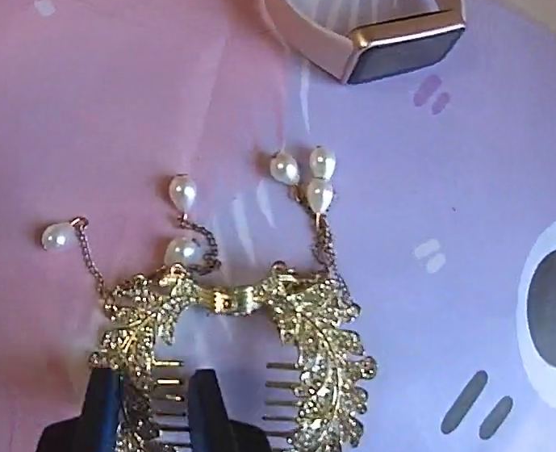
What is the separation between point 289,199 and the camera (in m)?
0.14

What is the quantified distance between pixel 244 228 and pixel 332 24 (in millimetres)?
76

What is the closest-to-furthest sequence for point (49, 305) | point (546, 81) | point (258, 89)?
point (49, 305) → point (258, 89) → point (546, 81)

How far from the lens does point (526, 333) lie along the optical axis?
14.8 centimetres

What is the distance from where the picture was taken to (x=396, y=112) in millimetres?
153

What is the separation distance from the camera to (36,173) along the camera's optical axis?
0.430ft

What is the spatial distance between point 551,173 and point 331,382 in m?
0.11

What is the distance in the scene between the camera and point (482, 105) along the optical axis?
160mm

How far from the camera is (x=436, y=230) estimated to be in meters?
0.15

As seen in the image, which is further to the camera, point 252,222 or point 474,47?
point 474,47

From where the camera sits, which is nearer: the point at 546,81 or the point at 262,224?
the point at 262,224

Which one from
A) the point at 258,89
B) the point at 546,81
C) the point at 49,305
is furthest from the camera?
the point at 546,81

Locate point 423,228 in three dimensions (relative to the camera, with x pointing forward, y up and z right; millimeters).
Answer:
(147, 0, 45)

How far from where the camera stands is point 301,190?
0.14 metres

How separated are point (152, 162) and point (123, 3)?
0.06 m

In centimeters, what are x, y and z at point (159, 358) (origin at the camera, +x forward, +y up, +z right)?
(12.6, -3.6, -3.1)

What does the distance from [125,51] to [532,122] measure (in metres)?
0.14

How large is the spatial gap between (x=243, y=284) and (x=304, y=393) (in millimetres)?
34

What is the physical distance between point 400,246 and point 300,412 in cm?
5.6

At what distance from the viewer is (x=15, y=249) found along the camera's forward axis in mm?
126

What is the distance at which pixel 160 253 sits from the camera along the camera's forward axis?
0.436 feet

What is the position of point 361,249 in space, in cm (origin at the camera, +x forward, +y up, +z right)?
(14.2, -0.7, 2.4)
